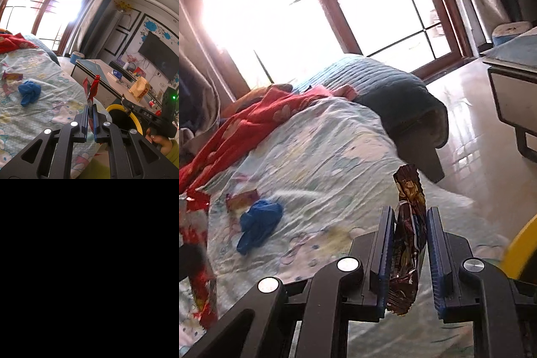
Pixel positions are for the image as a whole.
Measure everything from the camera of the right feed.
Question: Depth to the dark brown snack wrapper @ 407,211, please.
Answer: Roughly 12.3 centimetres.

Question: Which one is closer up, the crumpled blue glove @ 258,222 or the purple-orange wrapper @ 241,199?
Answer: The crumpled blue glove.

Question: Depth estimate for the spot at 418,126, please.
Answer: Roughly 83.4 centimetres.

